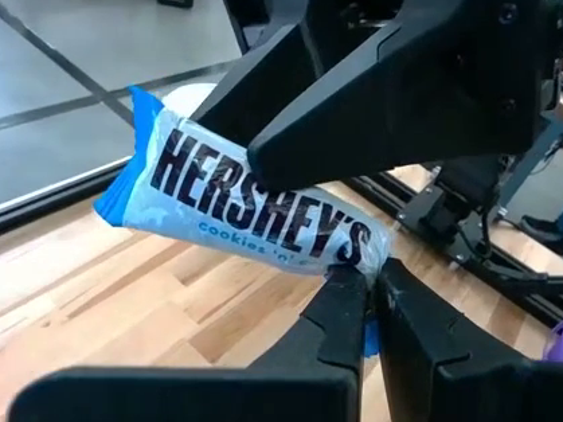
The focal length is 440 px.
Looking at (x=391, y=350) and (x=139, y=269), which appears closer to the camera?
(x=391, y=350)

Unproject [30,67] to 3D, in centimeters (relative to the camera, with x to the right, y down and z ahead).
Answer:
(-124.5, -71.6, 230.4)

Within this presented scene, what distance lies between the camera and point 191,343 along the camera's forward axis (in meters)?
0.477

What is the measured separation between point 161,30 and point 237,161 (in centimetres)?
317.5

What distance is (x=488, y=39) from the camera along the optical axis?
105 mm

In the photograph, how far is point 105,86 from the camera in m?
2.335

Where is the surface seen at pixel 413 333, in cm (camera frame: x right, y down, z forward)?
(2.1, 2.0, 6.7)

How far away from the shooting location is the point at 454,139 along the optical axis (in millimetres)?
118

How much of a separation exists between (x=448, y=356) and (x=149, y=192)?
2.73 inches

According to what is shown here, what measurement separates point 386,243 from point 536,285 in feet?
2.000

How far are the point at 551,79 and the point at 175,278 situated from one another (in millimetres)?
479

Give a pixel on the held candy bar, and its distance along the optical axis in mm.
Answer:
[250,207], 99 mm

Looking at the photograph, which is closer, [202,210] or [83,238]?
[202,210]

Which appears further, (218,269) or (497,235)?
(497,235)

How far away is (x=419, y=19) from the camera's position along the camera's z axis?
103 millimetres

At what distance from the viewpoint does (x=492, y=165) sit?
1.876 feet

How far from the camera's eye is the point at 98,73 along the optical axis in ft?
7.894

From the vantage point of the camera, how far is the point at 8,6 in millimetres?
2693
